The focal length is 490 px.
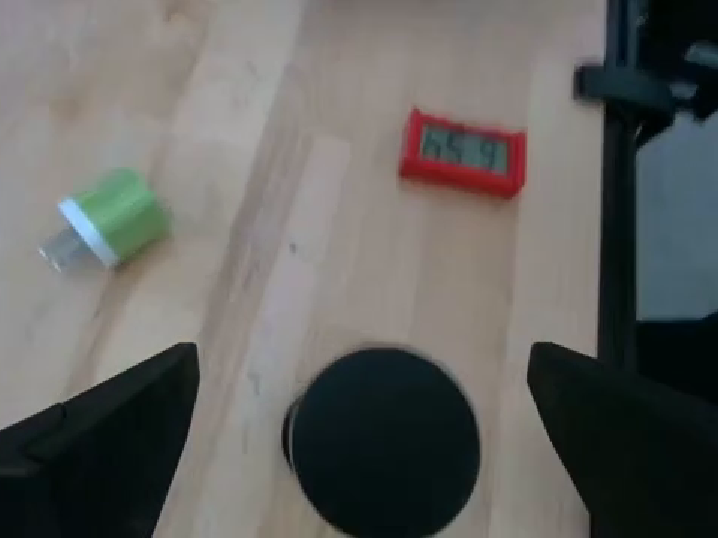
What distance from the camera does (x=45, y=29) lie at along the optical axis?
0.818 ft

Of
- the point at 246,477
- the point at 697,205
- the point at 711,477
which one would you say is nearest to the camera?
the point at 711,477

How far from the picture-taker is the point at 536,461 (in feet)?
0.711

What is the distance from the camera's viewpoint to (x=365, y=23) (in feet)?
0.935

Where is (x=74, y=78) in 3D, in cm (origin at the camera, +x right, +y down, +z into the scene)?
(-15.0, -10.1, 24.2)

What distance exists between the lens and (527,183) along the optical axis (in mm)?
265

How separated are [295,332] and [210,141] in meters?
0.108

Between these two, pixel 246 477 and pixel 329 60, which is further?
pixel 329 60

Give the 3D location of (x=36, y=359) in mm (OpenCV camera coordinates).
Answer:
(-138, 39, 194)

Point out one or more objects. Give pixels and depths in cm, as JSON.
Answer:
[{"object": "grey display", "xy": [462, 153], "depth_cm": 24.9}]

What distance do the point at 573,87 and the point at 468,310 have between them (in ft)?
0.511

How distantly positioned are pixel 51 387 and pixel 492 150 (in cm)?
23.4

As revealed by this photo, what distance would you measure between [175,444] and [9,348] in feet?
0.504

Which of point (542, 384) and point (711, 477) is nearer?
point (711, 477)

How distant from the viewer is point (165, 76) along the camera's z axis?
0.824 ft

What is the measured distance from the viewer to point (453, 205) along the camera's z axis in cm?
25.3

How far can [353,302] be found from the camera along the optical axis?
22.7cm

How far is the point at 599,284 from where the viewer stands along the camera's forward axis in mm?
252
